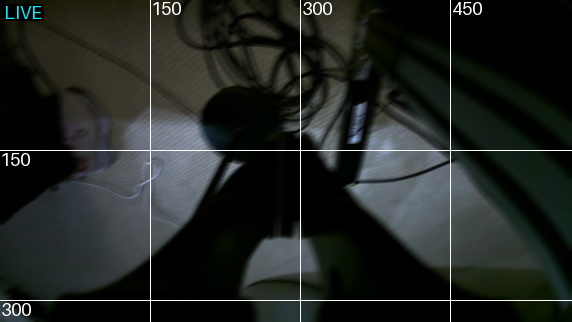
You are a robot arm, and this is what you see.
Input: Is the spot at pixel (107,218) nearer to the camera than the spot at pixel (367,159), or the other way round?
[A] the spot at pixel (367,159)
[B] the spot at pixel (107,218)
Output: [A] the spot at pixel (367,159)
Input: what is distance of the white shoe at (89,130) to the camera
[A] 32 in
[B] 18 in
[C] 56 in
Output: [A] 32 in
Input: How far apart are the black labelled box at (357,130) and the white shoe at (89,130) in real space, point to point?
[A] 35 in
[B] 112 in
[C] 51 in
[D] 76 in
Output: [A] 35 in
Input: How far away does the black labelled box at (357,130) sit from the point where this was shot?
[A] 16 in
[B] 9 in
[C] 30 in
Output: [C] 30 in
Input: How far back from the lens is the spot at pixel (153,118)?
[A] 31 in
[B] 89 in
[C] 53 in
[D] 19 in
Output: [A] 31 in
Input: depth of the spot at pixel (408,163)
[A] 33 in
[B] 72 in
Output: [A] 33 in
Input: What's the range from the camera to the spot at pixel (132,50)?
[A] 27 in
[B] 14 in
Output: [A] 27 in
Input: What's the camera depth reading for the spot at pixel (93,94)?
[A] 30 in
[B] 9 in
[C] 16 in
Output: [A] 30 in
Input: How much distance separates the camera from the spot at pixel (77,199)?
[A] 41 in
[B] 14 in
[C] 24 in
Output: [A] 41 in
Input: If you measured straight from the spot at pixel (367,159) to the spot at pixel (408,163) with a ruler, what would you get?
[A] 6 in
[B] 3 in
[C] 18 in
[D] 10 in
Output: [A] 6 in
